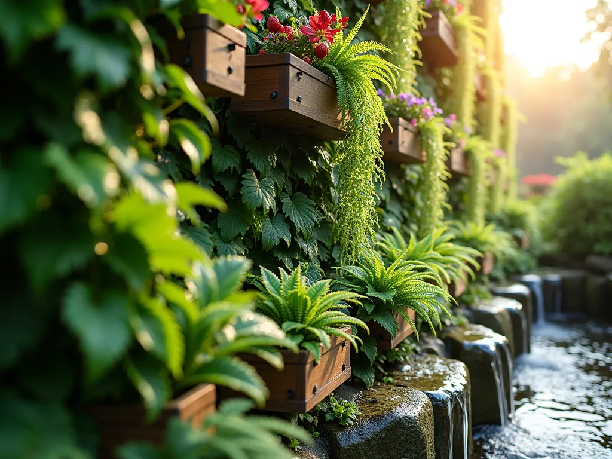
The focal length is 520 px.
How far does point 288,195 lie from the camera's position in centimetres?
316

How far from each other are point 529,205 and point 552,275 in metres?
2.79

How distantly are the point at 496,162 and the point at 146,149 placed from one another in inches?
311

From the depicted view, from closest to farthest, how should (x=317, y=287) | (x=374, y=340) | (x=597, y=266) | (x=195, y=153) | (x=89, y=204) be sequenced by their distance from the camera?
(x=89, y=204) < (x=195, y=153) < (x=317, y=287) < (x=374, y=340) < (x=597, y=266)

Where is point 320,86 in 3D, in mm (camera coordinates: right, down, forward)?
(78, -760, 2775)

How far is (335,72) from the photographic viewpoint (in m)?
2.87

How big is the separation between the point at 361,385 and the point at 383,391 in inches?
6.3

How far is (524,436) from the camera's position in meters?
4.20

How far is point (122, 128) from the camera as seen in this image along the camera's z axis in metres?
1.40

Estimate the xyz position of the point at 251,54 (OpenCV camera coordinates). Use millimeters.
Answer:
(-293, -951, 2820)

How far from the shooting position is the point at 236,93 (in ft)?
6.82

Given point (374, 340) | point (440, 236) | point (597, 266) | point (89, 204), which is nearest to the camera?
point (89, 204)

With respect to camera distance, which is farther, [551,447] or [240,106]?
[551,447]

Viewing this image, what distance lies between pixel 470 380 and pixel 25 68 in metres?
4.09

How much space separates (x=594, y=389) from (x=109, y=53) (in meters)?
5.66

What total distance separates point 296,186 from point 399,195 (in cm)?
188

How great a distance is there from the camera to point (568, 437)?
4141 mm

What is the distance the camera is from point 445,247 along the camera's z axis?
14.5 ft

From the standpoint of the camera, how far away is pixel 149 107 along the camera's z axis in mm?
1492

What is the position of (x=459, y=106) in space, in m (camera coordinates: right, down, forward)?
(1.95, -1.56, 6.61)

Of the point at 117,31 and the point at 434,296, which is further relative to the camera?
the point at 434,296

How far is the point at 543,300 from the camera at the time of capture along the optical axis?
29.3 feet

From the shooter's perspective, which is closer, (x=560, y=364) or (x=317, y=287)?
(x=317, y=287)
